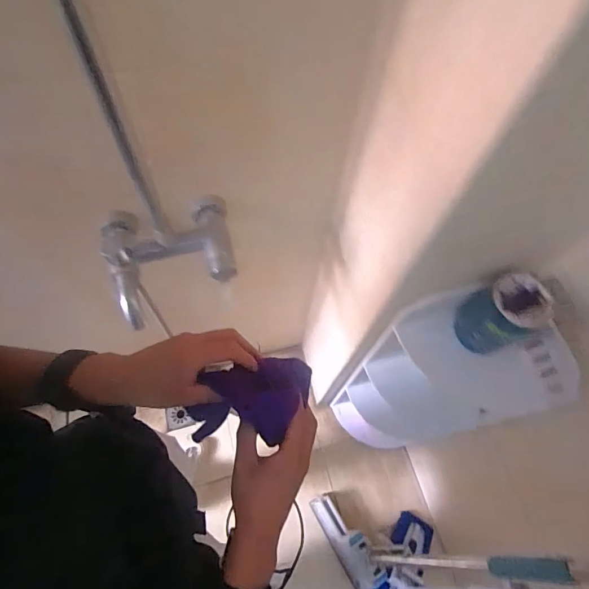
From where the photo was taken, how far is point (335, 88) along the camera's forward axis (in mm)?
562

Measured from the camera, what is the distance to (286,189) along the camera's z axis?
0.74 metres

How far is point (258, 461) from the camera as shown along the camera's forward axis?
39.1 centimetres

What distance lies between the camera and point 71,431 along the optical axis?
539 millimetres

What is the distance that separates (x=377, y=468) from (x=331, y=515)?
215 mm

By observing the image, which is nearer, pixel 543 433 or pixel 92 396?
pixel 92 396

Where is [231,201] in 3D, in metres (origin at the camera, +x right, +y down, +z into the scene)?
(-0.122, -0.179, 0.754)

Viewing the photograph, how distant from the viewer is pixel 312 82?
551 mm

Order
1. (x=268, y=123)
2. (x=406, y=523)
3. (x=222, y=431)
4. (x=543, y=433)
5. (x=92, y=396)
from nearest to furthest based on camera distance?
1. (x=92, y=396)
2. (x=268, y=123)
3. (x=543, y=433)
4. (x=406, y=523)
5. (x=222, y=431)

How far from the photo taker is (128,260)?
1.936ft

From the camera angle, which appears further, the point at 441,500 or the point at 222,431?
the point at 222,431

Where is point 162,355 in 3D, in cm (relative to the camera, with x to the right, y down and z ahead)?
(-13.2, 6.1, 38.9)

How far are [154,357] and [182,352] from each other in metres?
0.03

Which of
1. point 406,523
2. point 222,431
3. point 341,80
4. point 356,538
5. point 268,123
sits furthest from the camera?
point 222,431

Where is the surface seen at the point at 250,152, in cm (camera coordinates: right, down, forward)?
(-7.7, -24.5, 67.5)

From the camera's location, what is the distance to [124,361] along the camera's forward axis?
39.3 cm

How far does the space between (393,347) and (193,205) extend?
0.51 metres

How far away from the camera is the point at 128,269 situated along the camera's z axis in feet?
1.96

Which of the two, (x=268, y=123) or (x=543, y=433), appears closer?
(x=268, y=123)

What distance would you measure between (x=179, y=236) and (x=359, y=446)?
103.0 cm

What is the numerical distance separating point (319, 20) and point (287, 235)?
1.340 feet

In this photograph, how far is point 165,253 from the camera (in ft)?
2.07

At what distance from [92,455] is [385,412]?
29.18 inches
